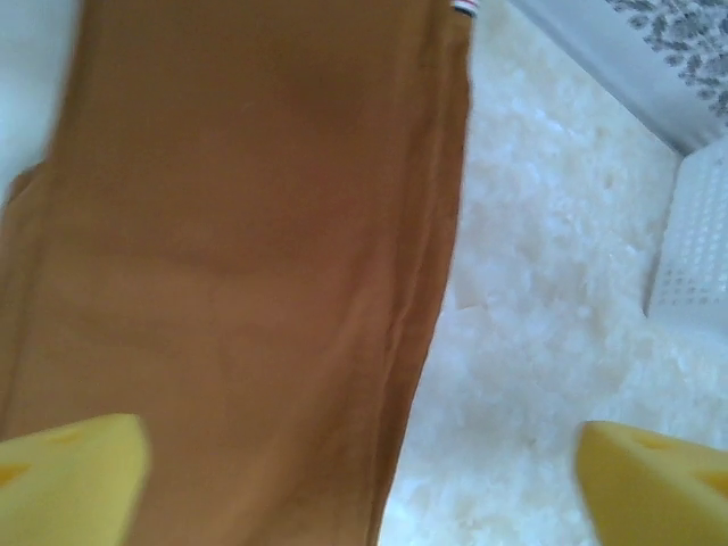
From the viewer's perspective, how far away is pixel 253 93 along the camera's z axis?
0.264 metres

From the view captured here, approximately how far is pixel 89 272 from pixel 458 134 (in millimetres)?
256

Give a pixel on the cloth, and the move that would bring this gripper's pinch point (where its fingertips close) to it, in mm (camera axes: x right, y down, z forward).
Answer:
(251, 251), offset (-63, -49, 172)

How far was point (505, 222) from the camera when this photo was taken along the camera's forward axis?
14.59 inches

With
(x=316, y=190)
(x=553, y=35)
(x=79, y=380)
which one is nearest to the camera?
(x=79, y=380)

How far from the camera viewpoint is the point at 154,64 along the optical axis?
9.57 inches

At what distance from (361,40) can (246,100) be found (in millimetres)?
90

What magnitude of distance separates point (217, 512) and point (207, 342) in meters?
0.097

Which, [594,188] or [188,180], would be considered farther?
[594,188]

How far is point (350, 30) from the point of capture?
289 mm

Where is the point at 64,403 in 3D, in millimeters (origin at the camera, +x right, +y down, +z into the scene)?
(-144, 62, 218)

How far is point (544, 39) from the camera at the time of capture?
0.394 meters

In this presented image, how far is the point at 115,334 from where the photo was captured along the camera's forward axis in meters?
0.232

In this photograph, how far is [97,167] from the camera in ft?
0.756

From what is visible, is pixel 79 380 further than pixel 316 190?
No

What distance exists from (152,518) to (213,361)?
88 mm

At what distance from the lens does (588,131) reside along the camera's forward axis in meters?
0.419

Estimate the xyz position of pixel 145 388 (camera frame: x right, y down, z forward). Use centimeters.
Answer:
(-11.3, 6.0, 23.7)
